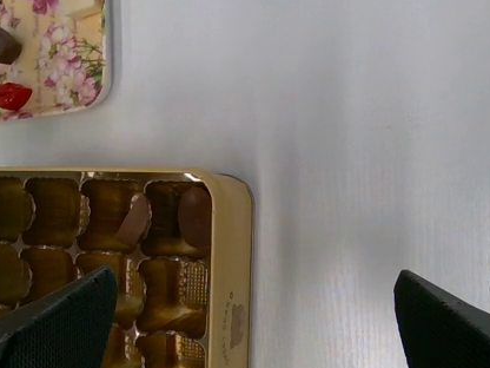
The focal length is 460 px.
1. Looking from the dark round chocolate at pixel <196, 207> in the image, is the floral tray at pixel <60, 63> up or down?
up
2. Getting the floral tray at pixel <60, 63> to the dark round chocolate at pixel <196, 207> means moving it which way on screen, right or left?
right
3. Would the fingertips go beyond being level with the dark round chocolate at pixel <196, 207> if the gripper moved 0.23 m the way it points?
Yes.
4. Can you tell me whether moving the gripper 0.1 m forward would leave its fingertips short of the floral tray at pixel <60, 63>?
Yes.
